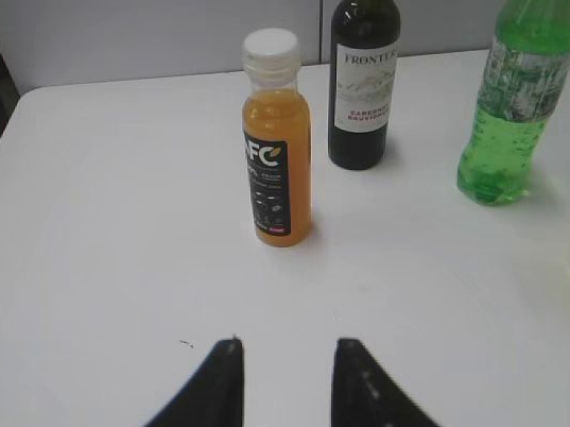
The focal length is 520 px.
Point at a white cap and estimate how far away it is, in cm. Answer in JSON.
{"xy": [272, 61], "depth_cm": 34.1}
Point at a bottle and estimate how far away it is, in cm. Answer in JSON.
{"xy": [536, 39], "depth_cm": 36.7}
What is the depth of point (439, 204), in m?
0.507
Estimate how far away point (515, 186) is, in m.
0.480
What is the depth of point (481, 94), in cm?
42.8
